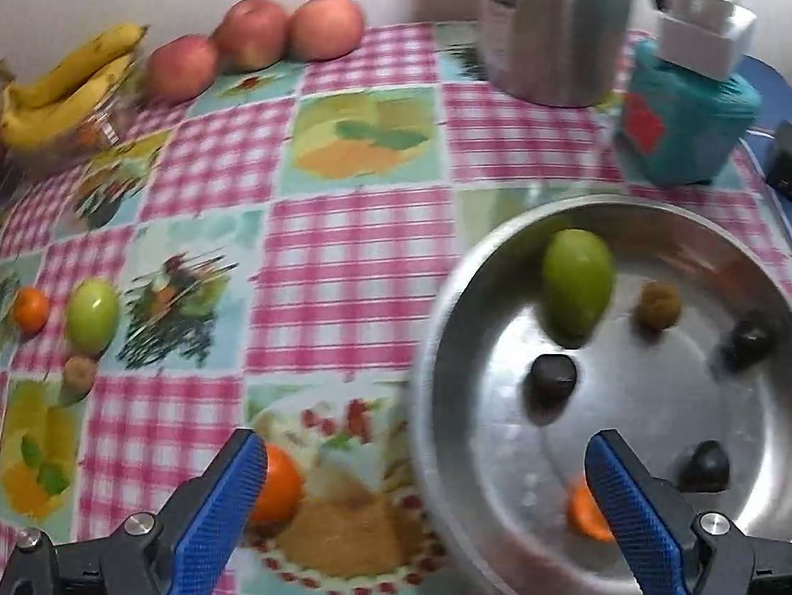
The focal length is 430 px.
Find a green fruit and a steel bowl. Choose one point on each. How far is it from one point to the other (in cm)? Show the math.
Green fruit: at (579, 272), depth: about 20.3 cm
Steel bowl: at (497, 470), depth: about 19.6 cm
Offset across the image: about 10.4 cm
Depth offset = 20.3 - 19.6 = 0.7 cm
Distance = sqrt(offset across the image^2 + depth offset^2) = sqrt(10.4^2 + 0.7^2) = 10.4 cm
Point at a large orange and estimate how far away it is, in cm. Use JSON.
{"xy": [282, 492], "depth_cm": 17.3}
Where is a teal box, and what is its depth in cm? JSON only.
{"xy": [685, 122], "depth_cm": 21.3}
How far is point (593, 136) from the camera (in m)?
0.292
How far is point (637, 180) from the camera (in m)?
0.271
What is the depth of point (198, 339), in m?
0.238
